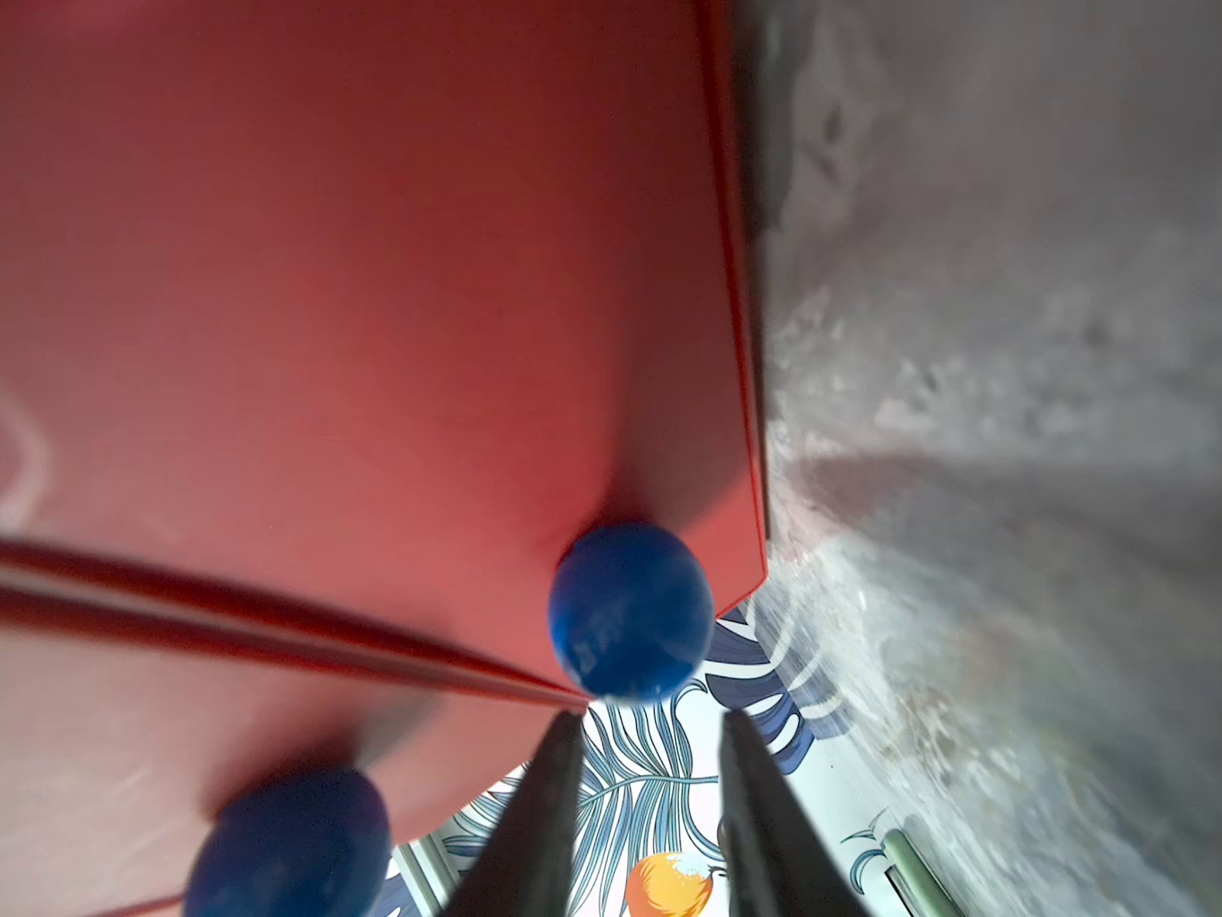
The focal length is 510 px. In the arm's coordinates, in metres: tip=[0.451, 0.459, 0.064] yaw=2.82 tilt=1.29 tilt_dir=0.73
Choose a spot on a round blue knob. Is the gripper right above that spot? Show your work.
Round blue knob: at (298, 848)
Going straight down, the gripper lands at: (883, 596)
Offset right in the picture ≈ -0.020 m
Offset up in the picture ≈ 0.015 m, ignoring height (the point only appears below the landing spot because of the viewpoint)
Picture right, in the arm's axes = (cos(yaw), sin(yaw)) = (cos(2.82), sin(2.82)) = (-0.949, 0.316)
Picture up, in the arm's axes = (-sin(yaw), cos(yaw)) = (-0.316, -0.949)
Move = offset right * picture right + offset up * picture up = -0.020 * (-0.949, 0.316) + 0.015 * (-0.316, -0.949) = (0.014, -0.021) m
Target = tip + move = (0.451, 0.459) + (0.014, -0.021) = (0.465, 0.438) m
Distance to move = sqrt(0.014^2 + (-0.021)^2) = 0.025 m
Lined up (within 0.02 m)? 0.025 >= 0.02, so no
